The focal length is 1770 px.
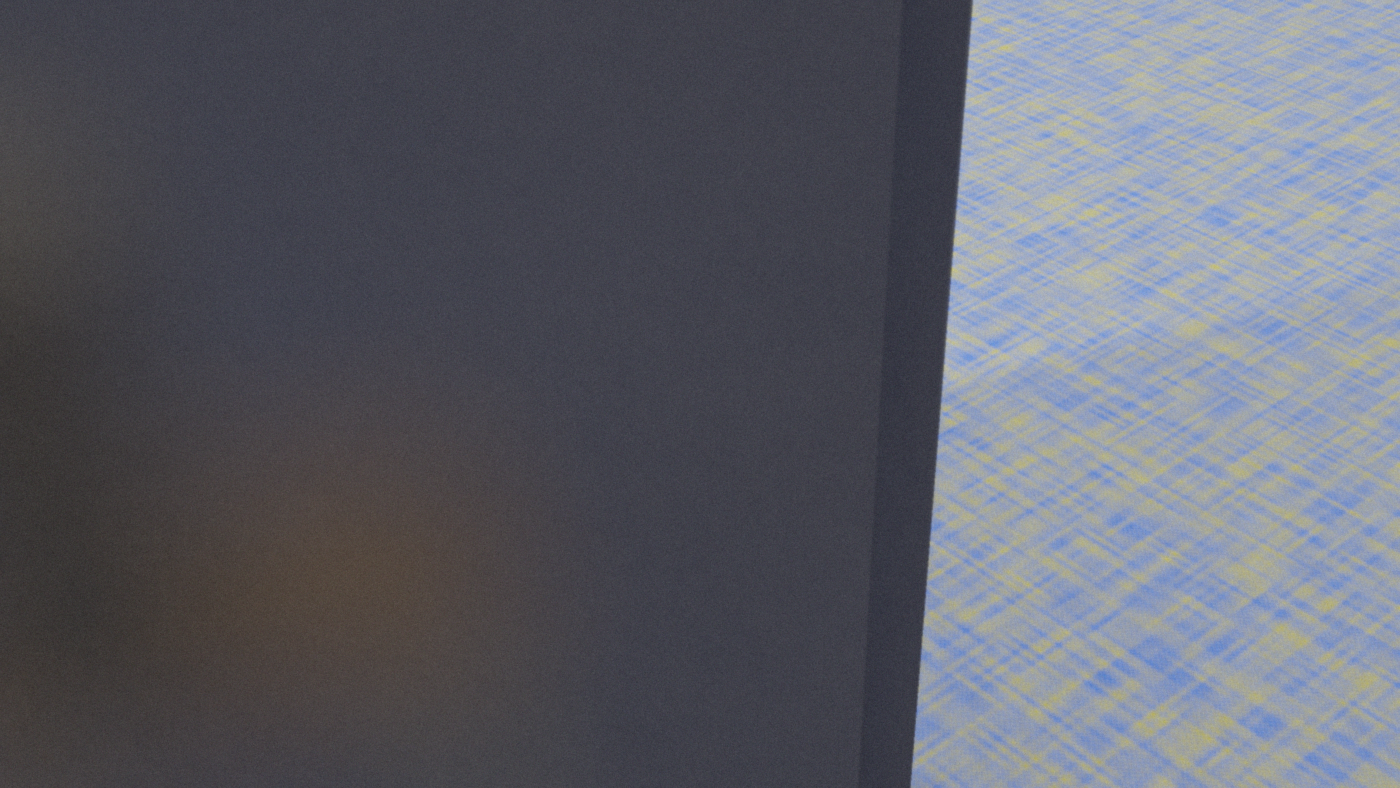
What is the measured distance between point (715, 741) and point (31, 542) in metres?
0.08

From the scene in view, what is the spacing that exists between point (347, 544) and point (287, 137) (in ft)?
0.16

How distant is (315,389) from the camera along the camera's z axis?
18.4 centimetres

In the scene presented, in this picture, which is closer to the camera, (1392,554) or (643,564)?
(643,564)

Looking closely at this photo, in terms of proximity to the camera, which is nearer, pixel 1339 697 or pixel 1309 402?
pixel 1339 697

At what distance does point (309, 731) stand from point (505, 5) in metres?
0.10

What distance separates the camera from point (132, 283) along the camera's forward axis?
0.584 feet

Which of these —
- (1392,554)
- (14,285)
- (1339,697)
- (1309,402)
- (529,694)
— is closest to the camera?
(14,285)

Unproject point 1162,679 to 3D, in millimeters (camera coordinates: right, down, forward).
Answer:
(178, 110, 684)

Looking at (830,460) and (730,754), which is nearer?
(830,460)

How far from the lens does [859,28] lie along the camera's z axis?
157 millimetres

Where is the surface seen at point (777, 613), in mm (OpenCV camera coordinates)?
(9, 24, 196)

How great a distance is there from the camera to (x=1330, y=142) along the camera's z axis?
42.00 inches

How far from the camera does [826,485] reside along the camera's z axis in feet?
0.61

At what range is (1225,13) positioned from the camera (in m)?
1.24

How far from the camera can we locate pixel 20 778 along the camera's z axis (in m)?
0.22

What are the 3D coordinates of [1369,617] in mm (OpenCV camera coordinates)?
(269, 90, 712)

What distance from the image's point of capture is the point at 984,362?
0.87 m

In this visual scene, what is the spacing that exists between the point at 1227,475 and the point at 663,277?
0.67 metres

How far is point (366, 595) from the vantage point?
0.653 feet

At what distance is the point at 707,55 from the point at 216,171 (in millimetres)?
49

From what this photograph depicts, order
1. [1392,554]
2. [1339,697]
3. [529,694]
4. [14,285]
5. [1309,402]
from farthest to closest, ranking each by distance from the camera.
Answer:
[1309,402], [1392,554], [1339,697], [529,694], [14,285]

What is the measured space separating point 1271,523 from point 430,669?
62.3cm
